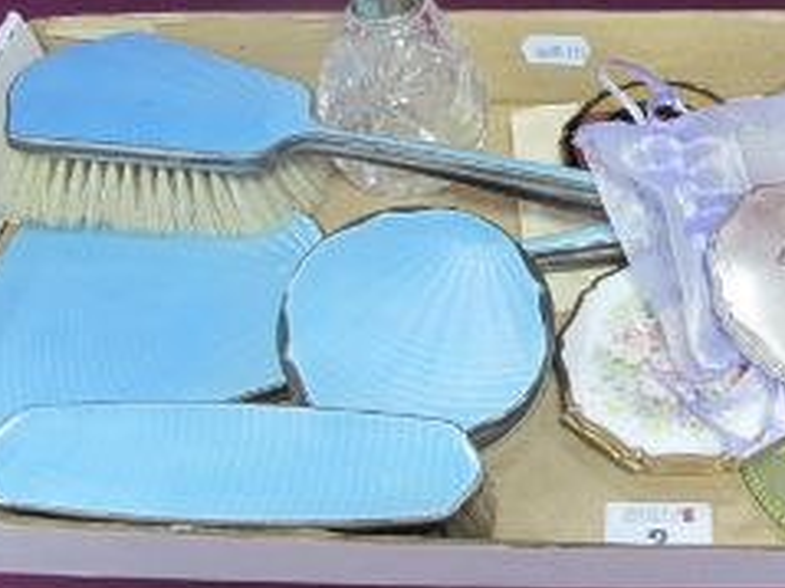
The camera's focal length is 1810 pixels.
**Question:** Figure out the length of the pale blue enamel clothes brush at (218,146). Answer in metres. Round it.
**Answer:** 0.21 m

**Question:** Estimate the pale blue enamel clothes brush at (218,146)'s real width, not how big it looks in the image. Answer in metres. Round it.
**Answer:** 0.06 m

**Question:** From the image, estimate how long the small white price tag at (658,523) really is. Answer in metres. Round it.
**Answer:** 0.04 m

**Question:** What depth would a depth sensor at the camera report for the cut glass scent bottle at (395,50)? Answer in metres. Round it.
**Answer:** 0.66 m

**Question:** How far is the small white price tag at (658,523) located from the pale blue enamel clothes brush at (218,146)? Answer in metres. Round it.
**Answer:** 0.20 m

